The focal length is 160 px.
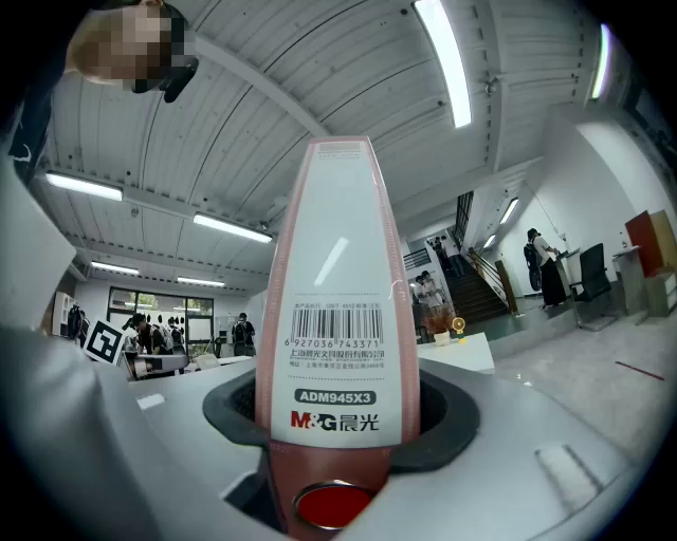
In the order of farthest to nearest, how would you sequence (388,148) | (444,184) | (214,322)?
(214,322), (444,184), (388,148)

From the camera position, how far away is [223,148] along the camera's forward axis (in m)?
1.249

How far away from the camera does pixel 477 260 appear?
4.166 m

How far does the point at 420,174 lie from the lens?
2.062 m

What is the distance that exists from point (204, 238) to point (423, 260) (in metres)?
8.108

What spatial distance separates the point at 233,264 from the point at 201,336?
325.6 centimetres

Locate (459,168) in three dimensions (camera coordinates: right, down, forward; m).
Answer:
(1.947, -1.704, 1.912)

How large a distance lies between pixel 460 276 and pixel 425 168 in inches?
151.59

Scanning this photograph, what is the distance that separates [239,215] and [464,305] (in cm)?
536.9

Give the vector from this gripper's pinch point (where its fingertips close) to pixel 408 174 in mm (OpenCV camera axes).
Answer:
(1074, -1558, 1955)

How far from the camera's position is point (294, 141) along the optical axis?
1.416 metres

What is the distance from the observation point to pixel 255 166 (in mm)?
1587

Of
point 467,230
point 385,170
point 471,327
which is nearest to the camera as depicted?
point 385,170

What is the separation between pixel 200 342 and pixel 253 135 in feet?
20.535

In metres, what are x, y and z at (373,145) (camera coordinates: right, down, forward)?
(0.430, -1.544, 1.575)

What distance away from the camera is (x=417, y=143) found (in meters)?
1.554

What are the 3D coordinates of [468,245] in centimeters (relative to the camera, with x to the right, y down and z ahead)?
(474.1, -106.8, 484.4)

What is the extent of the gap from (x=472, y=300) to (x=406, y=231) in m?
4.252

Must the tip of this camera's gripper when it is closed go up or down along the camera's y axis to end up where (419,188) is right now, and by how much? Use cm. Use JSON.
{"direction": "up", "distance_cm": 151.6}

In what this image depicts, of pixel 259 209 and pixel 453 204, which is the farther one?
pixel 453 204

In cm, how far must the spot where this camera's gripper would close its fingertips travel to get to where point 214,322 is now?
666.3

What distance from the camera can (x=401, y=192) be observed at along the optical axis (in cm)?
242.1

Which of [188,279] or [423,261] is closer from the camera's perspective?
[188,279]

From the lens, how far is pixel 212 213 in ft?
6.718

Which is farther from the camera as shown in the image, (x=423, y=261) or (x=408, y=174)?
(x=423, y=261)

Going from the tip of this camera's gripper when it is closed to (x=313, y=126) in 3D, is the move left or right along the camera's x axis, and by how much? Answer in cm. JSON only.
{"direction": "left", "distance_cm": 21.5}

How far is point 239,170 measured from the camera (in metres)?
1.571
